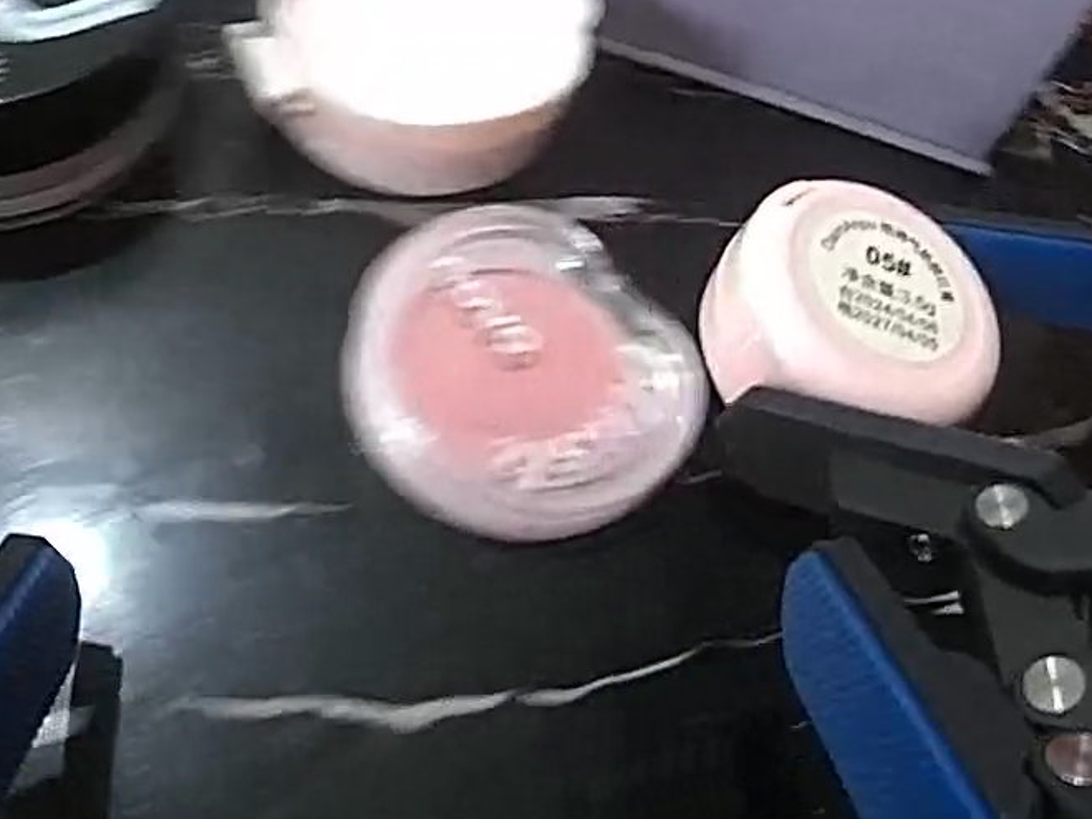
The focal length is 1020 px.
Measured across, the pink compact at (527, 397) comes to 5.5 cm.
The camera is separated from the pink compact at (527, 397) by 15.2 cm.
